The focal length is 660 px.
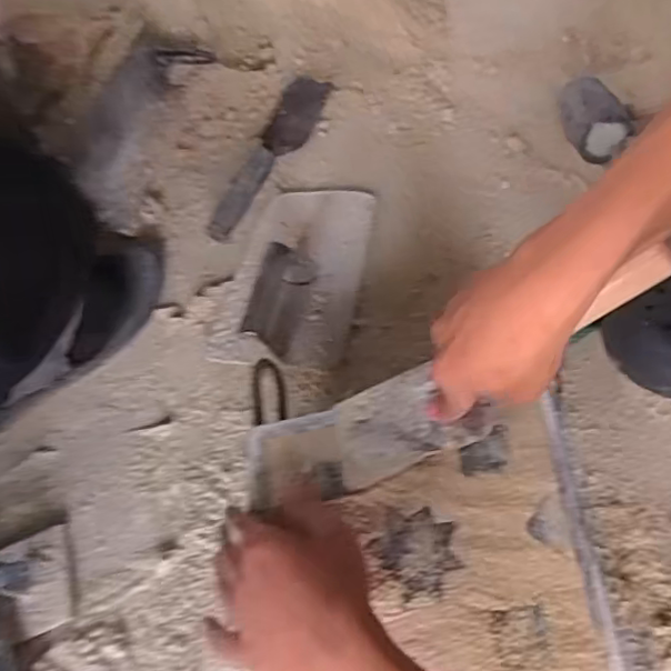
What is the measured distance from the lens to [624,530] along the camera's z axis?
1.720ft

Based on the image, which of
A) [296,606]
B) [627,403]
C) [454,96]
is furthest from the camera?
[454,96]

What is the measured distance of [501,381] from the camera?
36.3 cm

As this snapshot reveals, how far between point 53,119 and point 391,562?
0.600 m

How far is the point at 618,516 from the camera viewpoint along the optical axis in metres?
0.531

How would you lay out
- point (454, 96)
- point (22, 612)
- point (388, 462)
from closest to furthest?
1. point (388, 462)
2. point (22, 612)
3. point (454, 96)

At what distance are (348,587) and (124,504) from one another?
348mm

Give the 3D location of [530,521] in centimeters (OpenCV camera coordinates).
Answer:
(13.2, 12.3, 42.9)

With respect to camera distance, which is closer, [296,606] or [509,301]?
[509,301]

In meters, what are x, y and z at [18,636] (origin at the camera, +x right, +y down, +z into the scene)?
(-0.257, 0.250, 0.631)

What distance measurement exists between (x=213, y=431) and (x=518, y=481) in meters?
0.335

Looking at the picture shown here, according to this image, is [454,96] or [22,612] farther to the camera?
[454,96]

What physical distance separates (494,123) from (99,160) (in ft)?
1.589

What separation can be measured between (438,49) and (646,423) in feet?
1.951

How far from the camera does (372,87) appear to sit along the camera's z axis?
0.860 meters

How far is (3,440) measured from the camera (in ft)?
2.441

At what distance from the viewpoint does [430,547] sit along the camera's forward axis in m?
0.441

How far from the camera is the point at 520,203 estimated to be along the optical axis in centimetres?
72.1

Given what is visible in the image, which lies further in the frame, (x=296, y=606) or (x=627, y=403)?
(x=627, y=403)

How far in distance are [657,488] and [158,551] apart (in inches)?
17.47

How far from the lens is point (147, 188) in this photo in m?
0.845

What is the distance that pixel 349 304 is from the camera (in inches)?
27.48

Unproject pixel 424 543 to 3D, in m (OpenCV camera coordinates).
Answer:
(0.063, 0.138, 0.444)
